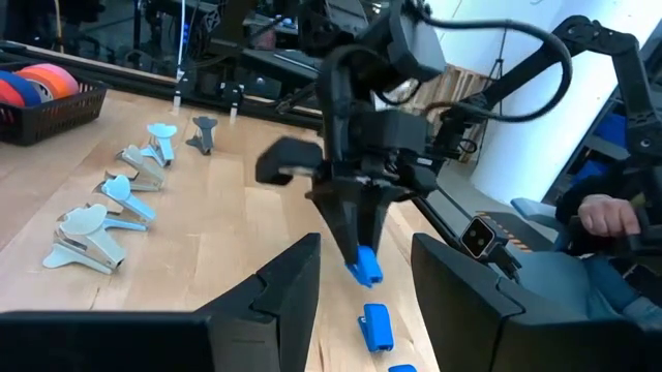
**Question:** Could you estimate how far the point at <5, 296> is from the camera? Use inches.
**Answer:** 8.9 in

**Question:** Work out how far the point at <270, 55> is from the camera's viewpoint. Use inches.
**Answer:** 46.5 in

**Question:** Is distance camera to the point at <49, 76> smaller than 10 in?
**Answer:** no

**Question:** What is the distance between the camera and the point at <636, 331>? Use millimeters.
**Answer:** 35 mm

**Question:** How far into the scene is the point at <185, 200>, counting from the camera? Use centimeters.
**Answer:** 38.4 cm

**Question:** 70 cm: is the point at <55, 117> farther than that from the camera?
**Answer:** no

